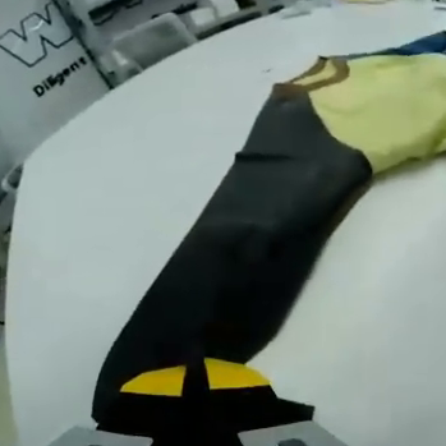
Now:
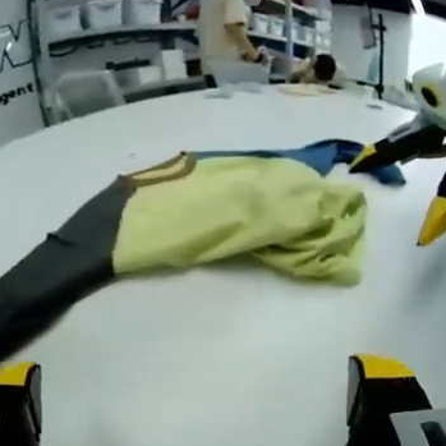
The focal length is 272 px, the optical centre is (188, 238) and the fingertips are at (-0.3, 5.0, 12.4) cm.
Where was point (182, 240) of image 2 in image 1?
[420, 130]
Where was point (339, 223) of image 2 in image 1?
out of view
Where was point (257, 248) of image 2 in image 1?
out of view
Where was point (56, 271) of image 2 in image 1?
[293, 188]
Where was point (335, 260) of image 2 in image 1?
out of view
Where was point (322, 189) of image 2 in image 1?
out of view
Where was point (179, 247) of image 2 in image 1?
[423, 135]
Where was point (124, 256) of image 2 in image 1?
[373, 151]
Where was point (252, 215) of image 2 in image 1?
out of view
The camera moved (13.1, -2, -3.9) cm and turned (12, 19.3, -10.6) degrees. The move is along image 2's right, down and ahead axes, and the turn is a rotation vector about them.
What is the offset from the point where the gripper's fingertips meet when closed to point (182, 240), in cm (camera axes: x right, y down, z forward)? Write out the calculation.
Match in image 1: (420, 130)
Lens distortion: too large to triangulate
Estimated depth: about 23.6 cm
Right of the camera = (x - centre x) * depth / focal length = (182 - 188) * 23.6 / 272 = -0.5 cm
Down from the camera = (y - centre y) * depth / focal length = (240 - 238) * 23.6 / 272 = 0.2 cm
From the fingertips = (right, down, depth) - fingertips = (-0.5, 0.2, 23.6) - (-0.3, 5.0, 12.4) = (-0.2, -4.8, 11.2) cm
Is that point where the fingertips would close? no
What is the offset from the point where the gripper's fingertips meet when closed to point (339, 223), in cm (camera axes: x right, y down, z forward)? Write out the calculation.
Match in image 1: out of view, so can't triangulate
Estimated depth: about 22.4 cm
Right of the camera: about 13.9 cm
Down from the camera: about -1.4 cm
From the fingertips = (right, down, depth) - fingertips = (13.9, -1.4, 22.4) - (-0.3, 5.0, 12.4) = (14.2, -6.4, 10.0) cm
Is that point where the fingertips would close? no
